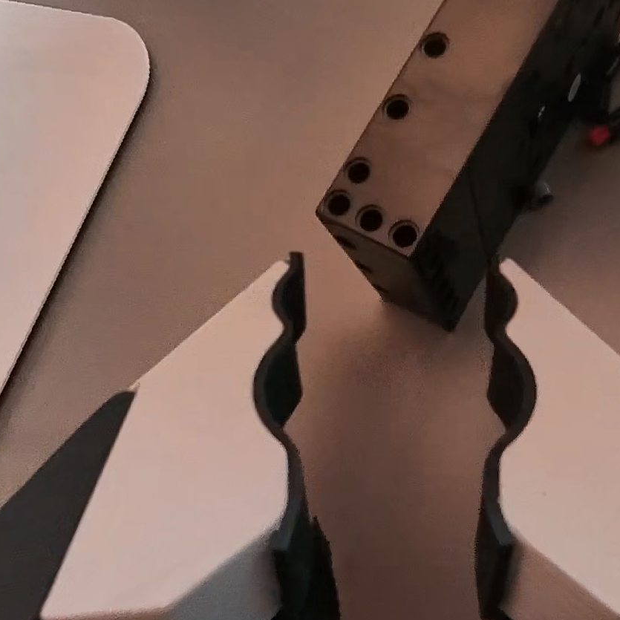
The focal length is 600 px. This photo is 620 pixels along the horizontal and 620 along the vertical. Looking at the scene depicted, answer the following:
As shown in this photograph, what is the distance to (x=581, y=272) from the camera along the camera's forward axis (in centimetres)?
15.5

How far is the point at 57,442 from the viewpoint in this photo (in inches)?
7.88

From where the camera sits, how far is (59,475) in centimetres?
8.3

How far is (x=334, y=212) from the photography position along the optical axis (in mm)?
127

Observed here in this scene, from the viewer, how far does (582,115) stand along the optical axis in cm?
16.6

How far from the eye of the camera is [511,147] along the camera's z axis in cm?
13.4
